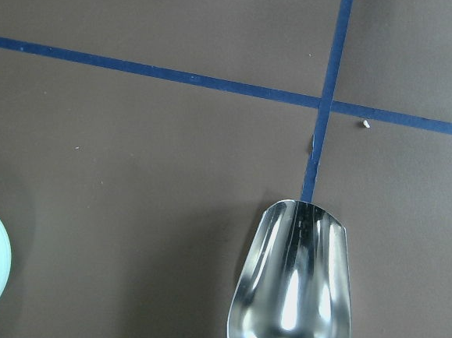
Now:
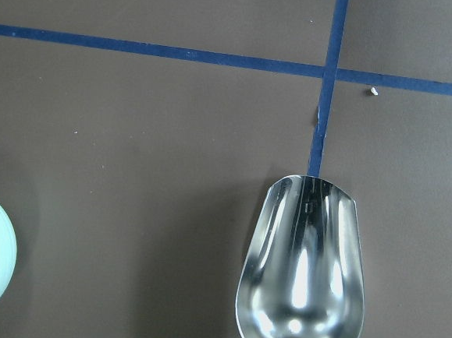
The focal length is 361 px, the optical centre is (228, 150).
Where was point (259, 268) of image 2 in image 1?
[251, 289]
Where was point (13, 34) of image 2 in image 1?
[21, 49]
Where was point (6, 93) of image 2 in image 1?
[10, 106]
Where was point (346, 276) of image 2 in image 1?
[334, 300]
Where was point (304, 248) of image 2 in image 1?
[295, 271]
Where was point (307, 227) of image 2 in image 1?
[300, 249]
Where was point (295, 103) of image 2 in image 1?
[291, 131]
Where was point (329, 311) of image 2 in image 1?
[316, 334]
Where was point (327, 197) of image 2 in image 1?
[319, 222]
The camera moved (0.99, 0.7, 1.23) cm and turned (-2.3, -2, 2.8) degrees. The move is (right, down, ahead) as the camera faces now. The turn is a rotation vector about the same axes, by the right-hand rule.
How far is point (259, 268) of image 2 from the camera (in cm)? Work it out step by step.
Same point in image 1: (251, 289)
Lens distortion: small
Corrected for the turn = (251, 289) rotated by (2.3, 2, -2.8) degrees = (270, 271)
Disparity in x = 270 - 259 = 11 px
Pixels from centre = 270 - 228 = 42 px
Depth = (focal length × move right - pixels from centre × move ahead) / disparity = (361 × 0.99 - 42 × 1.23) / 11 = (357.39 - 51.66) / 11 = 305.73 / 11 = 27.8 cm
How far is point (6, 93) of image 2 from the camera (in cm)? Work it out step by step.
Same point in image 1: (10, 106)
Lens distortion: small
Corrected for the turn = (10, 106) rotated by (2.3, 2, -2.8) degrees = (24, 103)
Disparity in x = 24 - 6 = 18 px
Pixels from centre = 24 - 228 = -204 px
Depth = (focal length × move right - pixels from centre × move ahead) / disparity = (361 × 0.99 - (-204) × 1.23) / 18 = (357.39 - (-250.92)) / 18 = 608.31 / 18 = 33.8 cm
